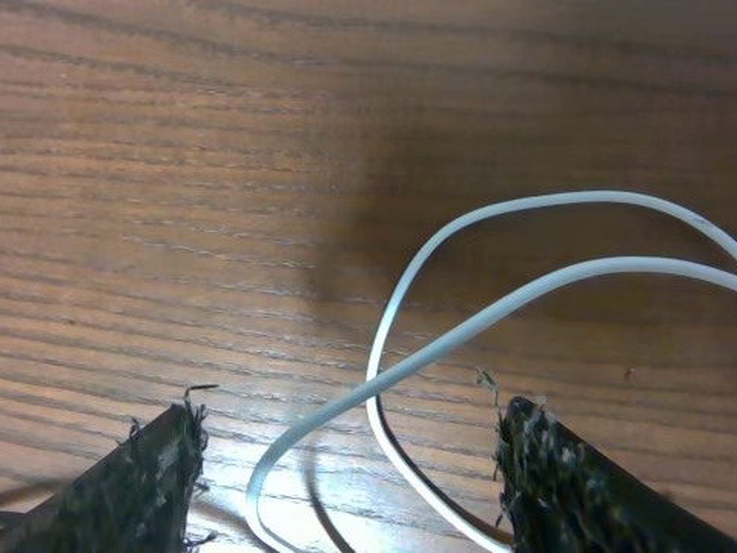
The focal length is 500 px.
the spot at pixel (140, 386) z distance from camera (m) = 0.152
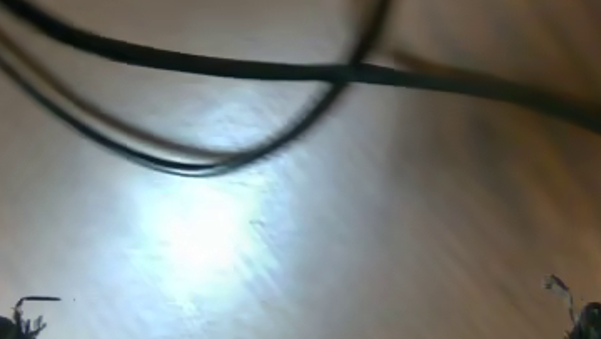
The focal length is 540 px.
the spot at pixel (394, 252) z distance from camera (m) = 0.177
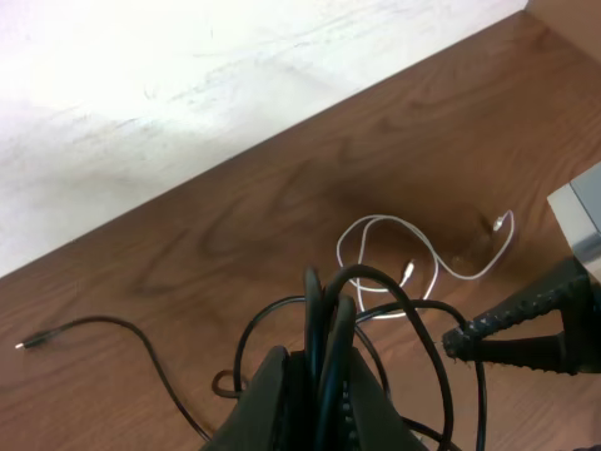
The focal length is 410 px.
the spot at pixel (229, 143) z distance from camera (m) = 0.569
